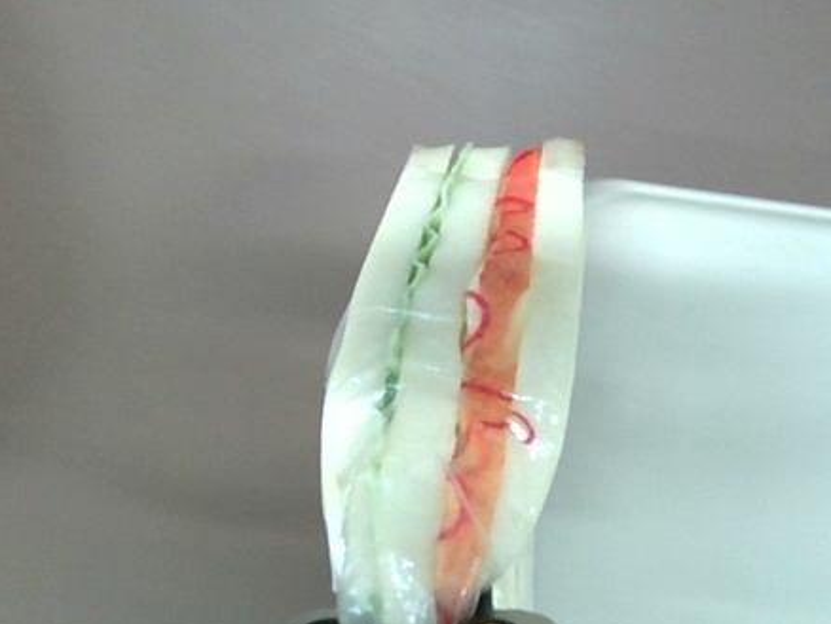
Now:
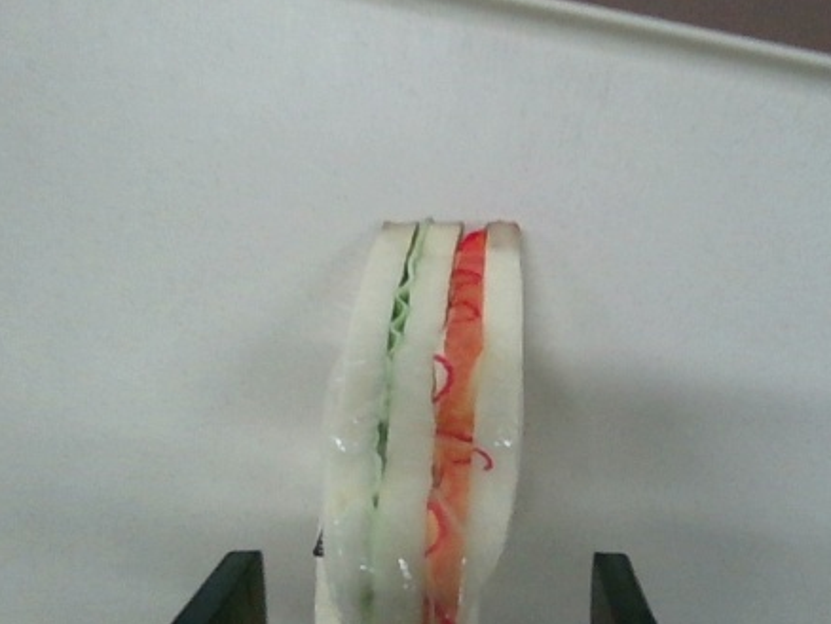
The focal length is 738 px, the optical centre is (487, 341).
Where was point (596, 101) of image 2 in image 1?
out of view
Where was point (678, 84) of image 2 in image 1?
out of view
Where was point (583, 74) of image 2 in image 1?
out of view
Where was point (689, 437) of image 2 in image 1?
out of view
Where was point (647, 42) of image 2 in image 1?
out of view
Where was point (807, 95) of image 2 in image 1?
out of view
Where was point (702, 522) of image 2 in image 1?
out of view
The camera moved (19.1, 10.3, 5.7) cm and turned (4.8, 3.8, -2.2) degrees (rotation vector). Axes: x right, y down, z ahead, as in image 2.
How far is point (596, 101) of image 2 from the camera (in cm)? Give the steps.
Match in image 1: out of view, so can't triangulate
Depth by eye ≈ 24.0 cm
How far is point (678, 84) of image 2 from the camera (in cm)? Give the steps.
Match in image 1: out of view, so can't triangulate
Depth by eye ≈ 24.0 cm
